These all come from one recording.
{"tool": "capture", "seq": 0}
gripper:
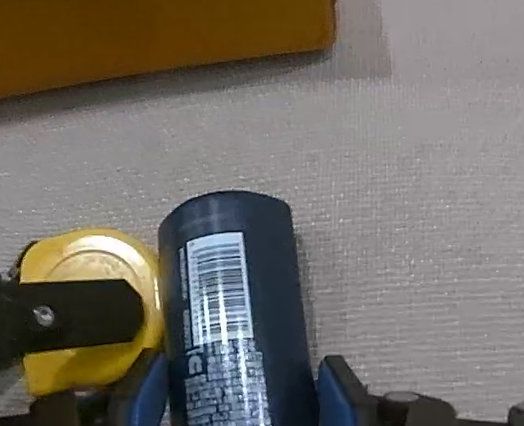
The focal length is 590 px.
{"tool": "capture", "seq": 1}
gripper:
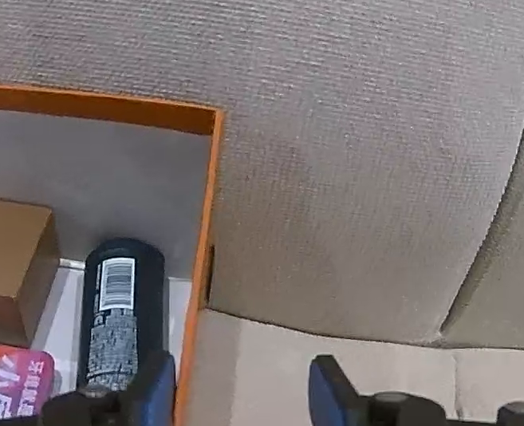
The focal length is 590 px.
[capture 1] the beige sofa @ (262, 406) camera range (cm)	30
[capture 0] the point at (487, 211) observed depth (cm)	18
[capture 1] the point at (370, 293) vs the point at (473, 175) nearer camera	point at (473, 175)
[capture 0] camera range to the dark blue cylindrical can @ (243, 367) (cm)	13
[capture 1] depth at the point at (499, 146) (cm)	27
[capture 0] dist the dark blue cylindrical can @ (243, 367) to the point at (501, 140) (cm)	12
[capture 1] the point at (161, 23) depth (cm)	25
